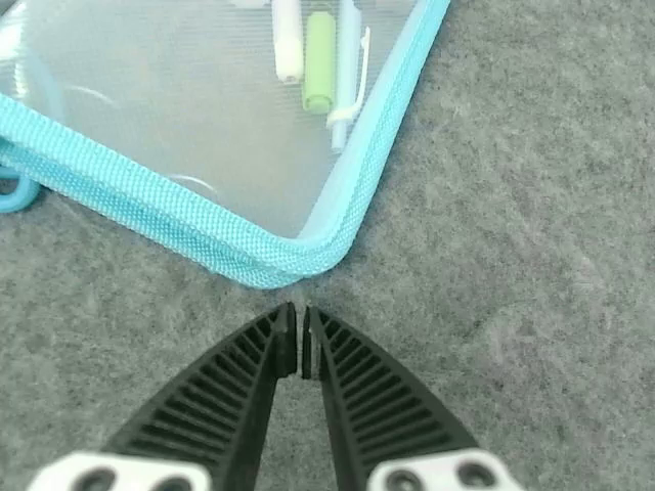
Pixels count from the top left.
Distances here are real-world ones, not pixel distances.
- Could you work out the distance between pixel (278, 425) and pixel (460, 460)?
- 8 cm
- Give me the range from the camera to pixel (363, 292).
- 17 cm
- Quick one: depth of pixel (594, 131)?
- 22 cm
- How far does pixel (363, 292) sit from pixel (339, 392)?
- 7 cm
- Now determine: pixel (608, 158) or pixel (278, 425), which is farther from the camera?
- pixel (608, 158)
- In this picture, how far from the camera is pixel (460, 460)?
- 8 cm
- From the camera, how far is pixel (51, 24)?
- 17 cm
